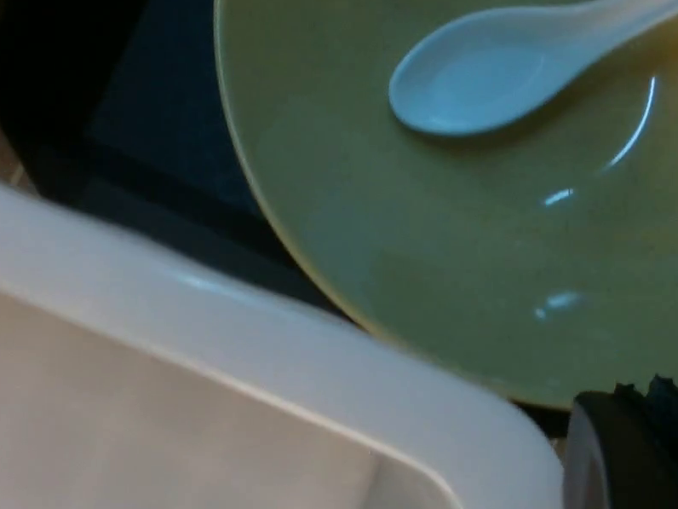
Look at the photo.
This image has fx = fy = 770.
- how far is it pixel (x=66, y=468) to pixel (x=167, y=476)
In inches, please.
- 1.6 inches.
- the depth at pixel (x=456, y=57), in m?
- 0.285 metres.
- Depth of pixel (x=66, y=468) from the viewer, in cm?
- 30.6 centimetres.
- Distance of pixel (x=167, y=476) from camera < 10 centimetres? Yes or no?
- No.
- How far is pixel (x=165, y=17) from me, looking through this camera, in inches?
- 12.5 inches.
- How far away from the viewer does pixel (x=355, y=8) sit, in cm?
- 27.0 centimetres.
